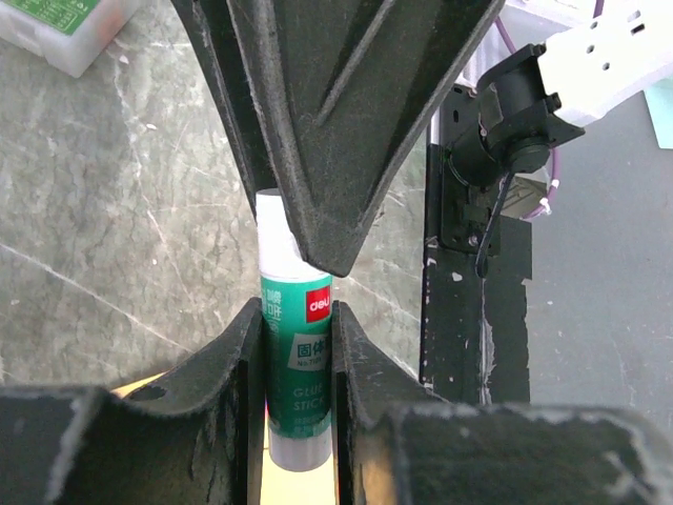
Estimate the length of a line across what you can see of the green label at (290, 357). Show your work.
Real span ~ 1.3 cm
Opposite edges: (268, 357), (329, 357)
Apparent span = 329 - 268 = 61 px
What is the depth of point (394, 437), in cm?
3.3
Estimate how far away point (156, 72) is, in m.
0.437
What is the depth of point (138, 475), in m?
0.031
